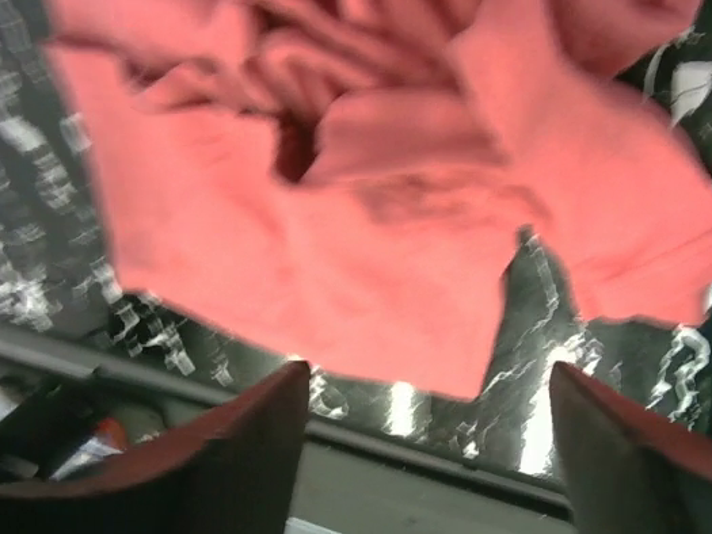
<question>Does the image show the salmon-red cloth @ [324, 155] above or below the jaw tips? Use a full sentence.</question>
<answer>In the image, the salmon-red cloth @ [324, 155] is above the jaw tips.</answer>
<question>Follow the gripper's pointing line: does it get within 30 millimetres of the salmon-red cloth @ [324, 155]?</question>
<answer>No</answer>
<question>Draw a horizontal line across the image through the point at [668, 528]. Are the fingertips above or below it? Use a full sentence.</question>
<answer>In the image, the fingertips are above the point at [668, 528].</answer>
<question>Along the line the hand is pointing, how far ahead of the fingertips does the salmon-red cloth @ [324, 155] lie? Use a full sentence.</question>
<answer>The forward distance from the fingertips along the approach axis to the salmon-red cloth @ [324, 155] is 9.2 centimetres.</answer>
